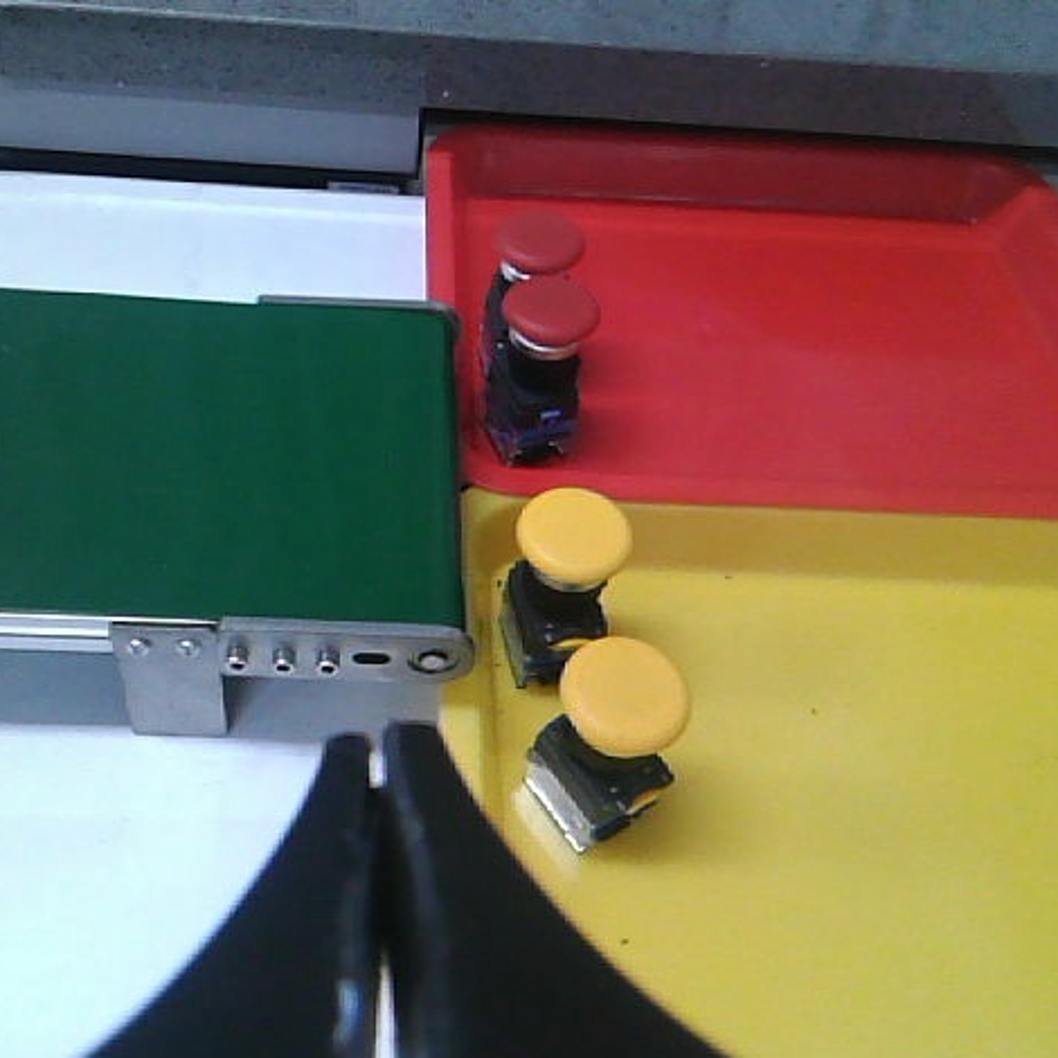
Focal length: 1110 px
[request] Confirm or deny: the red cap at (534, 241) is wider than 23 mm.
[reply] Yes.
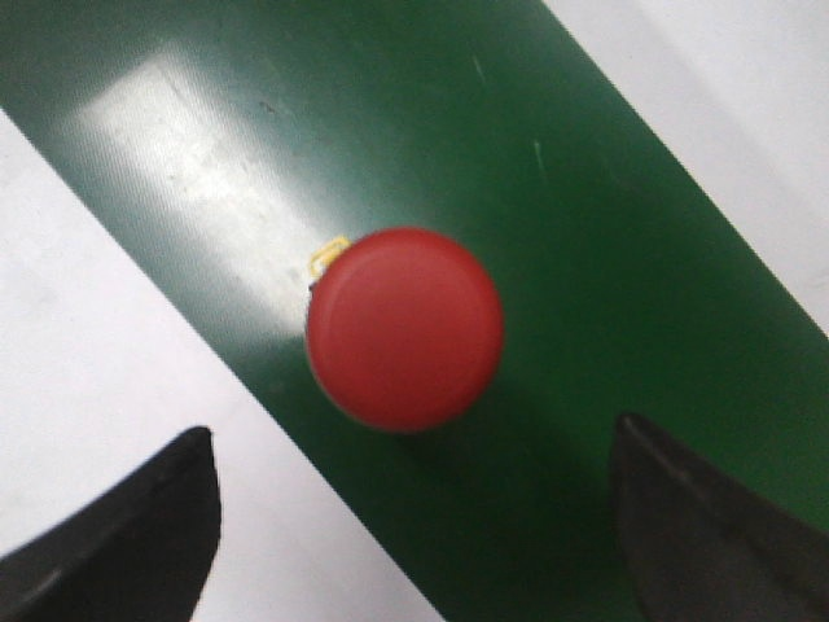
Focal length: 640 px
[request] Confirm or deny: the red button at (404, 311) is wider than 80 mm.
[reply] No.
